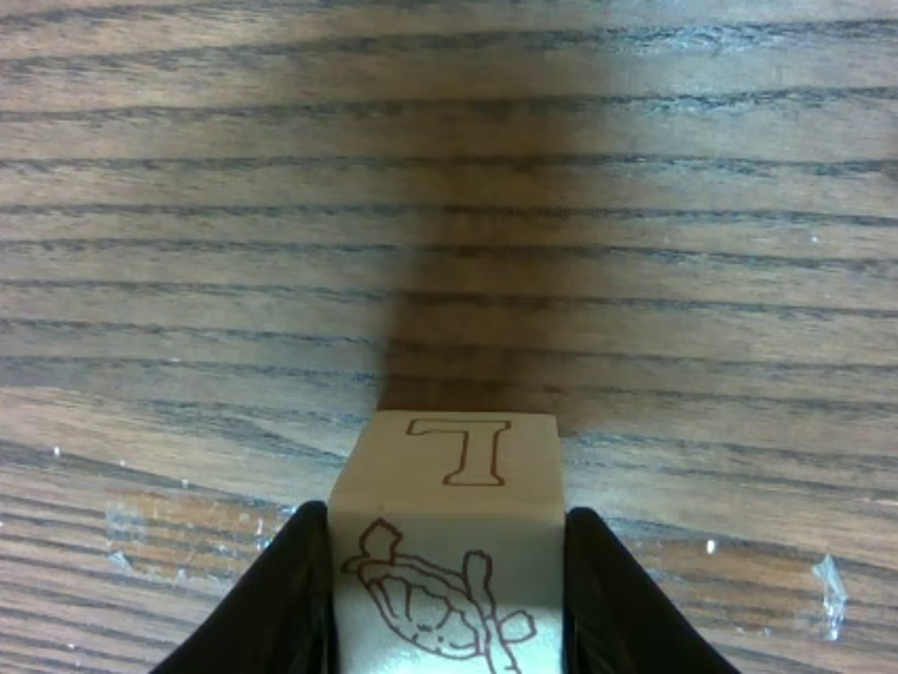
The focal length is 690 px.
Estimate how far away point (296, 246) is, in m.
0.108
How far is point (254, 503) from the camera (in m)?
0.121
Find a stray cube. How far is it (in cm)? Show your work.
Position in the image: (449, 491)
Edge pixels: (332, 543), (563, 543)
Size in pixels = 563 - 332 = 231 px
Real size ≈ 2.7 cm
Depth = focal length × real size / size in pixels = 690 × 2.7 / 231 = 8.1 cm
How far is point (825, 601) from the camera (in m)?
0.115
